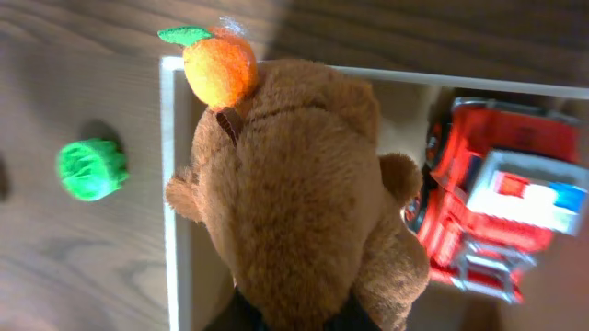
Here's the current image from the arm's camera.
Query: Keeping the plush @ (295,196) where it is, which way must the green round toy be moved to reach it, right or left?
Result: right
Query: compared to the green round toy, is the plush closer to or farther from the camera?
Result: closer
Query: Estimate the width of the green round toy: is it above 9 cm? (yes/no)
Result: no
